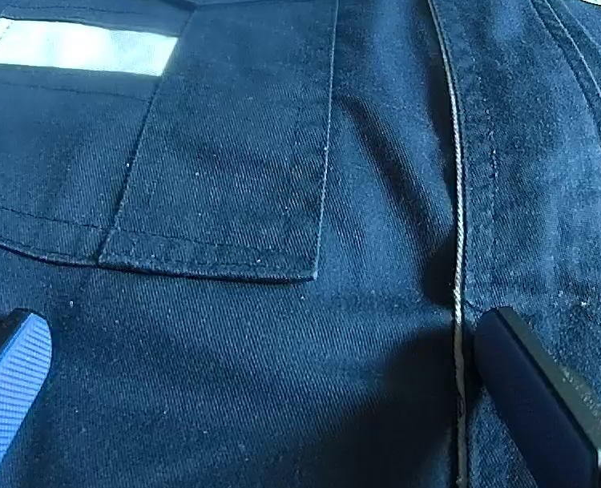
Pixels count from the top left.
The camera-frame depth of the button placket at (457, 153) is 133 millimetres.
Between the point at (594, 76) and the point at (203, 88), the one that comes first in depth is the point at (203, 88).
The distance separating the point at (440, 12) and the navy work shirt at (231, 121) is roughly 96 millimetres.
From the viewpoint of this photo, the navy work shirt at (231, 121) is 133 millimetres away.
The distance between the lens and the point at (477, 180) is 130 millimetres.
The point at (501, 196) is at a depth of 129 millimetres.
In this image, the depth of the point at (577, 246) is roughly 124 millimetres.
